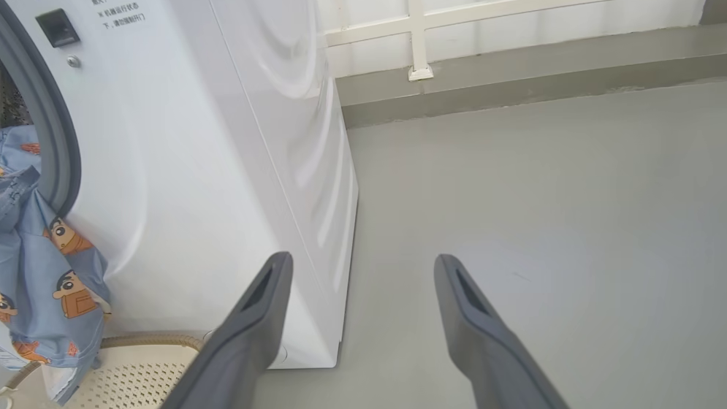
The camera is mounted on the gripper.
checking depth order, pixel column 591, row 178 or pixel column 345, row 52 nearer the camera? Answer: pixel column 591, row 178
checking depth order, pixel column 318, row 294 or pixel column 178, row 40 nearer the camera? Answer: pixel column 178, row 40
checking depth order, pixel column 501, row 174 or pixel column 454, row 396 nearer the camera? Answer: pixel column 454, row 396
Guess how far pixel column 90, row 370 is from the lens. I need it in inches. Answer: 17.0 inches
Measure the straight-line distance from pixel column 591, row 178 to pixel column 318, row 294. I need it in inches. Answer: 19.7 inches
